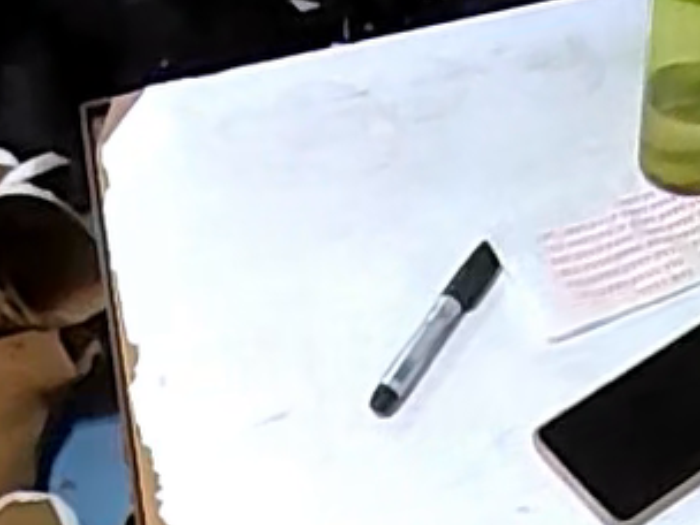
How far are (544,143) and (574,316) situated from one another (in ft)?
0.550

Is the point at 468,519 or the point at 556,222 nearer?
the point at 468,519

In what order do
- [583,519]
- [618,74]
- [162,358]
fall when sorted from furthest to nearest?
[618,74], [162,358], [583,519]

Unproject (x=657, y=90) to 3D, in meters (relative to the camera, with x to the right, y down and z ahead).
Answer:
(0.198, -0.111, 0.825)

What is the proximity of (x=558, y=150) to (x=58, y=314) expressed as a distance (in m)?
0.918

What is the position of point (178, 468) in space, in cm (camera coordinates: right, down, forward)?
(-9.4, 11.3, 70.9)

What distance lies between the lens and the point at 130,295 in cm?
80.6

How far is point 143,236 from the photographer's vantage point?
2.782ft

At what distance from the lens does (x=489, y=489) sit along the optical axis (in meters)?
0.684

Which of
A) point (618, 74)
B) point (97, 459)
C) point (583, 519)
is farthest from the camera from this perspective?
point (97, 459)

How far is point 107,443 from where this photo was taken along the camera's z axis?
5.142ft

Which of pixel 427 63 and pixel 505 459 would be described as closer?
pixel 505 459

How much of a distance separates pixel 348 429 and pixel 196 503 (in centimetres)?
9.2

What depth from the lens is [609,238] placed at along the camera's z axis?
2.652 ft

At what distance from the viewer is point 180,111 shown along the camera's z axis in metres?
0.935

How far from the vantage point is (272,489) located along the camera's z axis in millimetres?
699

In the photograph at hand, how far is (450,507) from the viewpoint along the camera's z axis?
68.0 centimetres

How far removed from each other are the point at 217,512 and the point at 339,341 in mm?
128

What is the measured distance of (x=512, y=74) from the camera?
0.935 meters

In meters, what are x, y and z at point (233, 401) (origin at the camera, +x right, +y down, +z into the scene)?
(-0.066, 0.080, 0.739)

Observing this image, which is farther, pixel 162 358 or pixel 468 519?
pixel 162 358

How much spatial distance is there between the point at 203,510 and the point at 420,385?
13.9 centimetres

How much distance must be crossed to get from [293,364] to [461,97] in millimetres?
270
